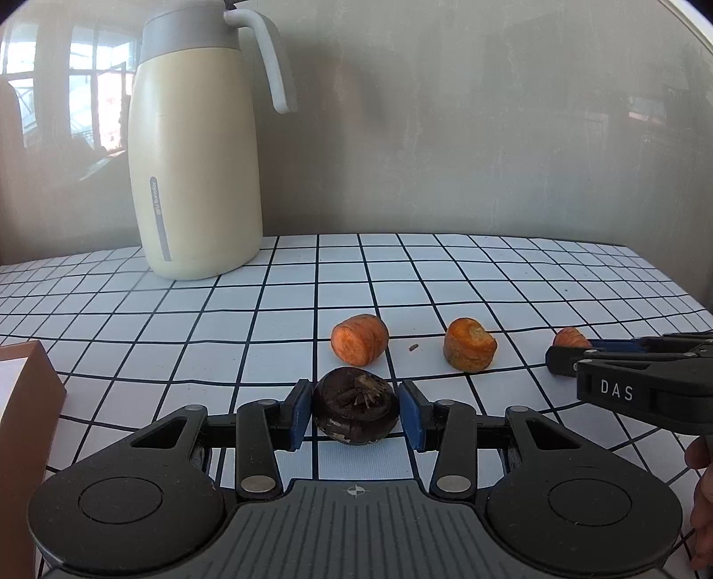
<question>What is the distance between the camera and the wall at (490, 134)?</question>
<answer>36.9cm</answer>
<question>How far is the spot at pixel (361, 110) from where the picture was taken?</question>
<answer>34.8cm</answer>
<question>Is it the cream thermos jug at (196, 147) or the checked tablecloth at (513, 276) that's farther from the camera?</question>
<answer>The checked tablecloth</answer>
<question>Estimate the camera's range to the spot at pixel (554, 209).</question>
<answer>42.8cm</answer>
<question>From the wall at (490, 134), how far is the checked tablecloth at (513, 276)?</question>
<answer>20.3cm</answer>
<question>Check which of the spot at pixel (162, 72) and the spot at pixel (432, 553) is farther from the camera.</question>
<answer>The spot at pixel (162, 72)</answer>
